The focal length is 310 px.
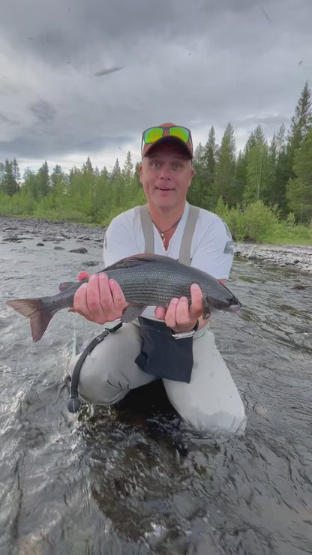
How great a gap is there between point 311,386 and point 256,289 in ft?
19.1

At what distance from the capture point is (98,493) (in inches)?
101

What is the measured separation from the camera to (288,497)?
259cm

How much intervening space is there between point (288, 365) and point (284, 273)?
896 centimetres

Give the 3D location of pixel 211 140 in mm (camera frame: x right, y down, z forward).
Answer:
(9933, -24664, 56281)

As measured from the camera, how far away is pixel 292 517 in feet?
7.89

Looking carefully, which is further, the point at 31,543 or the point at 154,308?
the point at 154,308

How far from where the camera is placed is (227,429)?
321cm

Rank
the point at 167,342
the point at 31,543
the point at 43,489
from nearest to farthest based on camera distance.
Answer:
the point at 31,543 < the point at 43,489 < the point at 167,342

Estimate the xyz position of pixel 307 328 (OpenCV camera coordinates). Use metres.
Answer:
(3.11, 1.04, 6.44)

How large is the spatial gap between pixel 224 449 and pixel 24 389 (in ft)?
8.02

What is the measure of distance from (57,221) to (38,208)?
587 inches

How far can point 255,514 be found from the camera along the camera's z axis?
2449mm

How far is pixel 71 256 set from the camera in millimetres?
15516

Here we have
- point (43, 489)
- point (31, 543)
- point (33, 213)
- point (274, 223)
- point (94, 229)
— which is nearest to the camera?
point (31, 543)

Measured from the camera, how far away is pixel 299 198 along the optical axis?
39.9 meters

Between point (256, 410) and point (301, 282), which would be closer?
point (256, 410)

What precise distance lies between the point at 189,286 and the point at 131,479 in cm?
174

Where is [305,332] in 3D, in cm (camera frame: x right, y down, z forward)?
(296, 109, 618)

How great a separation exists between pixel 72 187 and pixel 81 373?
72.6 meters

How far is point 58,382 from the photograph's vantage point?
4.05m

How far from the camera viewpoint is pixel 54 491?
100 inches

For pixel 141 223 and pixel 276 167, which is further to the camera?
pixel 276 167
